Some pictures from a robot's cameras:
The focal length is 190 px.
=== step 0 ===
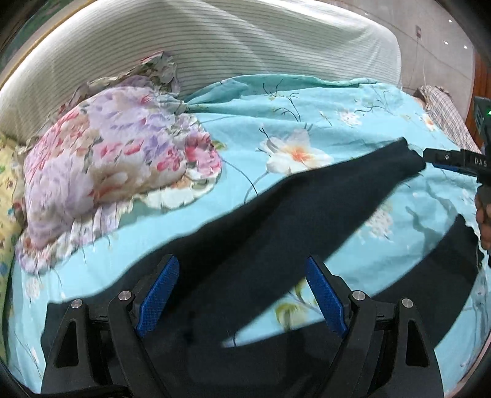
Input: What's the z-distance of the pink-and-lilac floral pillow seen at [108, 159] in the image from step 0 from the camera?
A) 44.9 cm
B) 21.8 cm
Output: B)
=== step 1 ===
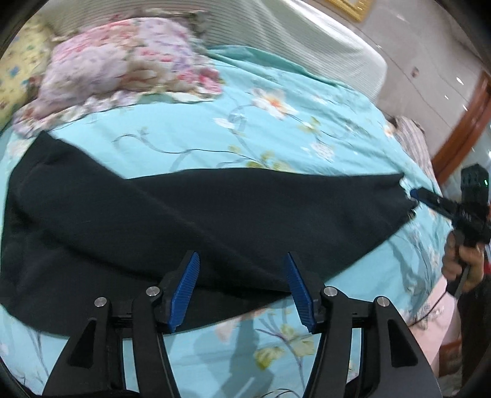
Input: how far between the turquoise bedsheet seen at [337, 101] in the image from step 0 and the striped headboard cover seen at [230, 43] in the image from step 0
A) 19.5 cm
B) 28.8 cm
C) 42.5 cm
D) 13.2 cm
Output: B)
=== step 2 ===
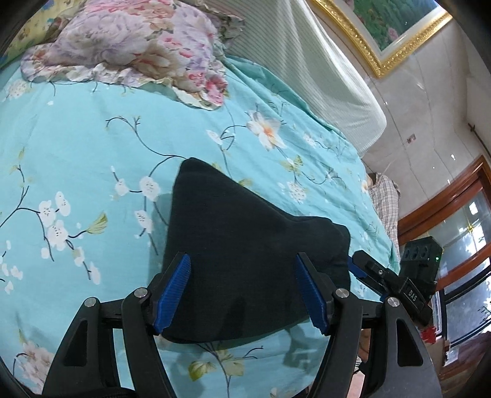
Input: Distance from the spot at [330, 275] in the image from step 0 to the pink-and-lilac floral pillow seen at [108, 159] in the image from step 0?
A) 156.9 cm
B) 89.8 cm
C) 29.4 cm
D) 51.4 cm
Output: C)
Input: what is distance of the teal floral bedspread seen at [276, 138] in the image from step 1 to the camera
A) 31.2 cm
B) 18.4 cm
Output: A)
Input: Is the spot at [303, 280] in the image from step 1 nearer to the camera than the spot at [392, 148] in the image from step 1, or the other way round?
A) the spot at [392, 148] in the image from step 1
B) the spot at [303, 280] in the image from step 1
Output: B)
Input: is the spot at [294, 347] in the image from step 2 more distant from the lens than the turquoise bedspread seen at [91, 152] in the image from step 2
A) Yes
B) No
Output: A)
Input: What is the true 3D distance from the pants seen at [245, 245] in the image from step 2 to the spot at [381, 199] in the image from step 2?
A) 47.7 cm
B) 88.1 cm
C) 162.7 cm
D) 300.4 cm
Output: C)
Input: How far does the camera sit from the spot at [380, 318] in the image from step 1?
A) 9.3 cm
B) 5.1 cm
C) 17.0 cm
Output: B)
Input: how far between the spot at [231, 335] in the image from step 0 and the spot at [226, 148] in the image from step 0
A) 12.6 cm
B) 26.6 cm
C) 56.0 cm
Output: B)
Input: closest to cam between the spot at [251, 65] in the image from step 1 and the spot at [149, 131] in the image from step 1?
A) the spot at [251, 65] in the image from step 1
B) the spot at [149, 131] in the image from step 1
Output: B)
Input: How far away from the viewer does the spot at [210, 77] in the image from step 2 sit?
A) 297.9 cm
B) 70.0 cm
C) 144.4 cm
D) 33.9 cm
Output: D)
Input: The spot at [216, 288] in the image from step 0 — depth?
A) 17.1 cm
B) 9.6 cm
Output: A)
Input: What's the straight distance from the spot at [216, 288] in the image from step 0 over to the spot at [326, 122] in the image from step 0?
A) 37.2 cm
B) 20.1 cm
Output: A)
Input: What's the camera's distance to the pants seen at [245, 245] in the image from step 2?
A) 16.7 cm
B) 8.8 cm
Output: A)
